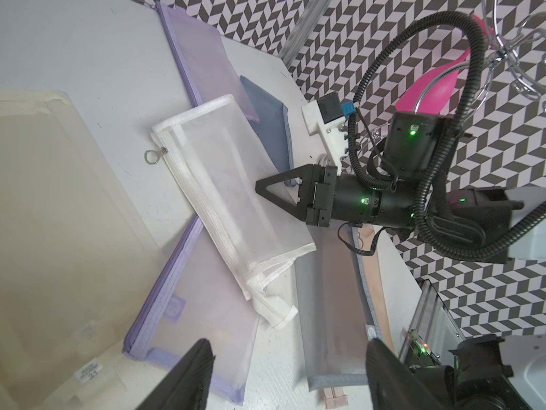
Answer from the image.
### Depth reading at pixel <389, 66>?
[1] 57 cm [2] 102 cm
[1] 57 cm

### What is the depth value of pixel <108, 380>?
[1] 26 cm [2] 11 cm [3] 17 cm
[3] 17 cm

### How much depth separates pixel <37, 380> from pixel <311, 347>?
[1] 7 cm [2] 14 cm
[2] 14 cm

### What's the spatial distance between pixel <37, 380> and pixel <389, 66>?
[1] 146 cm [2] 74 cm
[2] 74 cm

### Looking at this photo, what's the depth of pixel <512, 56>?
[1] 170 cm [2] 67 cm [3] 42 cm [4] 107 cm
[3] 42 cm

